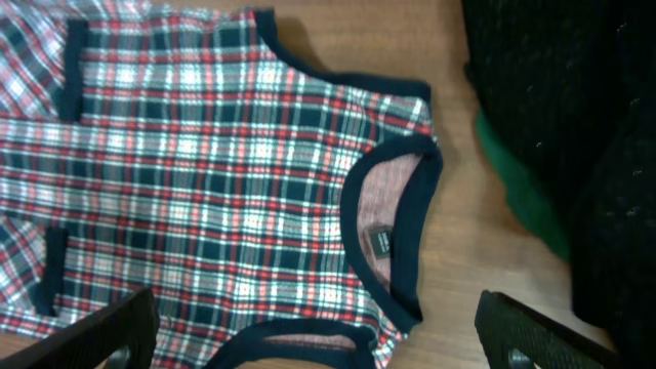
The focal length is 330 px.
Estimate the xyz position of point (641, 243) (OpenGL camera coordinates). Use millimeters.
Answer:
(202, -38, -210)

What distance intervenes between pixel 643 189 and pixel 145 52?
0.451m

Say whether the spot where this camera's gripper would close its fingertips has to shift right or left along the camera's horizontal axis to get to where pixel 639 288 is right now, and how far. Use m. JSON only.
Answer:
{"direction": "right", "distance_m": 0.201}

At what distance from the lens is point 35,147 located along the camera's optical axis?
0.389m

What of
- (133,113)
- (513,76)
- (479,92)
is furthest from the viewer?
(133,113)

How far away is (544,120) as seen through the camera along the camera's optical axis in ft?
0.867

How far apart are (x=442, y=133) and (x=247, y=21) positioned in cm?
21.2

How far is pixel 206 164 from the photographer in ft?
1.160

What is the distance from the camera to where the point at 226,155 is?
0.349m

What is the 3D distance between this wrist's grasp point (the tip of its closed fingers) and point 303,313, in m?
0.269

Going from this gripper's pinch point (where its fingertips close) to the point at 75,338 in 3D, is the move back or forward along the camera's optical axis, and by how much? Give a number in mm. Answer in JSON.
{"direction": "back", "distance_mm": 32}

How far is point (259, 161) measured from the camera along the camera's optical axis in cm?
34.1

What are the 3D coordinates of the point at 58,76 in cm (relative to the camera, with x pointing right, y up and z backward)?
(-30.5, 12.3, -37.8)

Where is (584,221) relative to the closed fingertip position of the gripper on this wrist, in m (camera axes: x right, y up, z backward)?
(0.186, 0.007, -0.140)

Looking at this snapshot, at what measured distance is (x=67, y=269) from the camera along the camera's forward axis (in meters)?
0.393

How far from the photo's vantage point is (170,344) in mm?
366

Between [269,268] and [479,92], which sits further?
[269,268]

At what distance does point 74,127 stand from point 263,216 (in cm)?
24.9

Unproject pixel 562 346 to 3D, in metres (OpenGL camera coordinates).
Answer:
(0.046, -0.032, -0.064)

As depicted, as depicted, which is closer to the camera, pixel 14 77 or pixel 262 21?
pixel 262 21

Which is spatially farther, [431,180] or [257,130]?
[257,130]

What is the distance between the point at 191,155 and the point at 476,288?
0.320m

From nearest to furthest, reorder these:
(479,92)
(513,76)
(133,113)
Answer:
(513,76) < (479,92) < (133,113)

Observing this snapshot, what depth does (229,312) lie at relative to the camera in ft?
1.174

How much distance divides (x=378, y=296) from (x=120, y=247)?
0.967ft

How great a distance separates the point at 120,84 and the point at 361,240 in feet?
1.030

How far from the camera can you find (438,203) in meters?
0.320
